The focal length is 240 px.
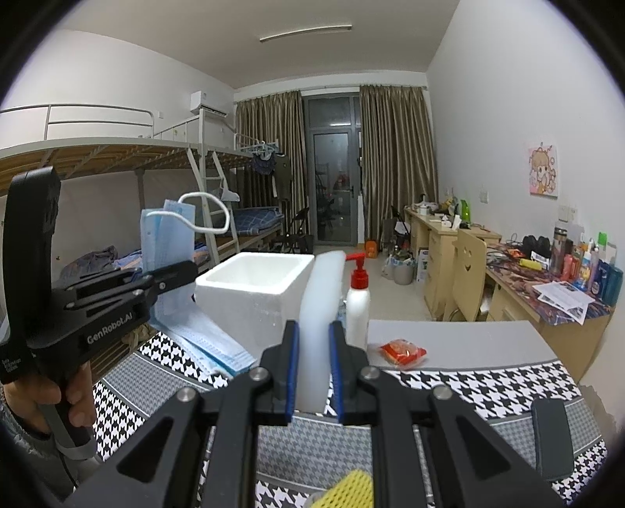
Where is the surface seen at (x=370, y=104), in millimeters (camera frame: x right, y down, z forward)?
(909, -2568, 3086)

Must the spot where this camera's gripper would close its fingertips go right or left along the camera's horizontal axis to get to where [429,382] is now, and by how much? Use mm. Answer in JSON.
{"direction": "right", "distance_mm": 193}

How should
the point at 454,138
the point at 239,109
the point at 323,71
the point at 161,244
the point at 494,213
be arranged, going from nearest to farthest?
the point at 161,244, the point at 494,213, the point at 454,138, the point at 323,71, the point at 239,109

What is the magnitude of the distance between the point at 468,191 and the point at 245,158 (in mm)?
2668

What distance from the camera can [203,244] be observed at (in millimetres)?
1981

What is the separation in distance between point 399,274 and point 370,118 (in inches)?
98.75

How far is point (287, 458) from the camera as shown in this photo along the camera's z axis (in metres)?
0.225

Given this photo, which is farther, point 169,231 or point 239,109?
point 239,109

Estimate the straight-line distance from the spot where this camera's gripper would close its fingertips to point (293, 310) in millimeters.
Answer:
252

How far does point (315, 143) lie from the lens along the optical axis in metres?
3.680

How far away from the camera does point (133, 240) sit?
2049 mm

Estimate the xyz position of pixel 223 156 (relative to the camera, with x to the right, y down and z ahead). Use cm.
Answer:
(-99.1, -121.5, 231.5)

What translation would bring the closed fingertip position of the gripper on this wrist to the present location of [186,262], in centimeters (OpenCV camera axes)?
(-10.3, -4.0, 4.6)

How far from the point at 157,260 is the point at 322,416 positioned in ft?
0.955

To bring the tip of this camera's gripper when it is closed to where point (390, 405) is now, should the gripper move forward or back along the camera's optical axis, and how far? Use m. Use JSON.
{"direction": "back", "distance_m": 0.071}

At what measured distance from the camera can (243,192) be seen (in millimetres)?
3983

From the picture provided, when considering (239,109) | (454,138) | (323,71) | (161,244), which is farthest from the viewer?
(239,109)

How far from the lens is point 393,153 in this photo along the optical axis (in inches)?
129.40

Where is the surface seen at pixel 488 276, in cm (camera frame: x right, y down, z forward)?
(81.0, 4.5, 89.4)

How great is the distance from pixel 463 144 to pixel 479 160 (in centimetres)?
46.1

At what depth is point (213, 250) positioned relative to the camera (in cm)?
181.0

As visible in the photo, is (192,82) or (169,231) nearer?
(169,231)

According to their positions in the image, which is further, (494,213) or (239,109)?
(239,109)

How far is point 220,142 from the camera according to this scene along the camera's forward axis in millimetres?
3374

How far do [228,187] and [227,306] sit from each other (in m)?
3.870

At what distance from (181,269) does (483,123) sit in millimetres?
2467

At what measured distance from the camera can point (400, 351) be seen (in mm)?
388
